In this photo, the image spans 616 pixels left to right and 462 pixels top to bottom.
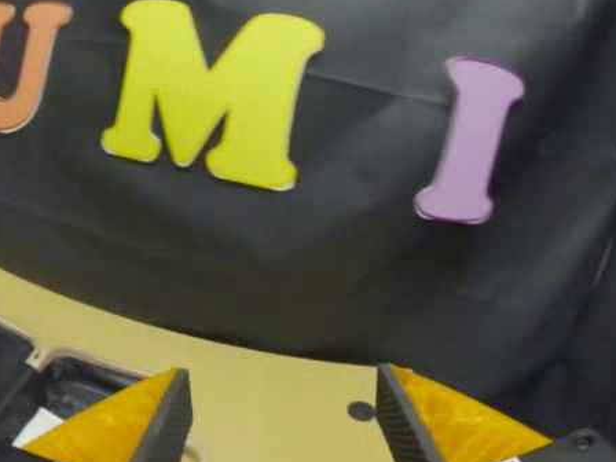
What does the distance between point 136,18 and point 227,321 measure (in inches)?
26.10

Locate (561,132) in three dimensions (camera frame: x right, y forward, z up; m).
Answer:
(0.488, 0.749, 0.206)

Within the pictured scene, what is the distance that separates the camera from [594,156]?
2.534 feet

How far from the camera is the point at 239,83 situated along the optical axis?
0.696 m

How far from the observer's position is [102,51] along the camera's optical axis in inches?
27.28

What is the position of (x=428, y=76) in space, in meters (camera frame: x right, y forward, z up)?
(0.203, 0.688, 0.286)

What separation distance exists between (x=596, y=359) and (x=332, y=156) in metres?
0.828

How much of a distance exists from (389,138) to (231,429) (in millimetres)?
586

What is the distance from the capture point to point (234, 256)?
80.2 centimetres

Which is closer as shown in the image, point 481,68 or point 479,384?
point 481,68

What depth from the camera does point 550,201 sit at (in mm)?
791

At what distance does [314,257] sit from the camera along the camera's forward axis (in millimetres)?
797

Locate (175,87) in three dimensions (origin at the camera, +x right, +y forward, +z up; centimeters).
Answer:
(-21.9, 69.8, 27.3)

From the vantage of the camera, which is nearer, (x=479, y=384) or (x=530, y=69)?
(x=530, y=69)

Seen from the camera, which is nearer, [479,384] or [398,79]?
[398,79]

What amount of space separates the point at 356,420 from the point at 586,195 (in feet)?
2.169

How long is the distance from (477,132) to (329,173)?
0.267 m

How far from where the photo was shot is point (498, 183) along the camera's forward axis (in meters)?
0.763

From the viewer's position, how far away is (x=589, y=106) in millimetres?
742

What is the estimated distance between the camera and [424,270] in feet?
2.678

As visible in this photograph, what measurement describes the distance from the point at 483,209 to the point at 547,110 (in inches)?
9.54
